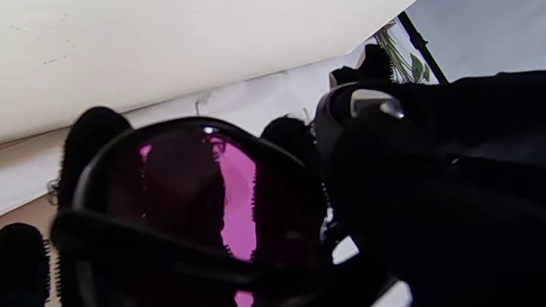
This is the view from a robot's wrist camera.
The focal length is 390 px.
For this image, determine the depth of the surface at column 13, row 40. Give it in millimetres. It's about 270 mm away.
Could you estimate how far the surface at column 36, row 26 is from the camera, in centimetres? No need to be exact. Maybe 27 cm.
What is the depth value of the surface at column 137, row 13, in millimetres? About 331 mm.
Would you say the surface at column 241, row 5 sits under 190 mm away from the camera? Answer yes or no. no
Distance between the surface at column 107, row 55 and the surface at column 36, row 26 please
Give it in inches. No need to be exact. I'd say 4 in.
